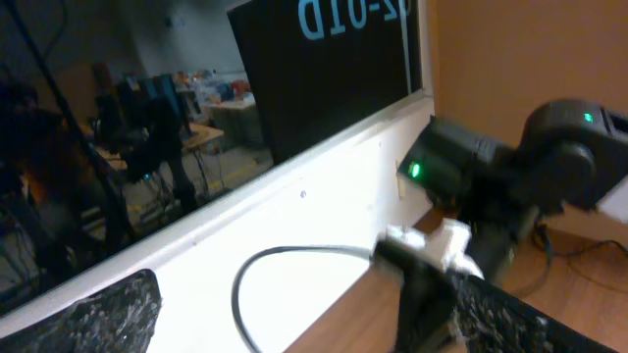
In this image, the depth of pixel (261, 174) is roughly 66.6 cm.
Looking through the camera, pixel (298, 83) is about 68.1 cm away.
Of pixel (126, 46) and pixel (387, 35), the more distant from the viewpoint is pixel (387, 35).
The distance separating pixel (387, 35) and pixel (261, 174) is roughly 51.6 cm.
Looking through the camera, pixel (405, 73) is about 94.6 cm away.
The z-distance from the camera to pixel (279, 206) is 63.7 cm.
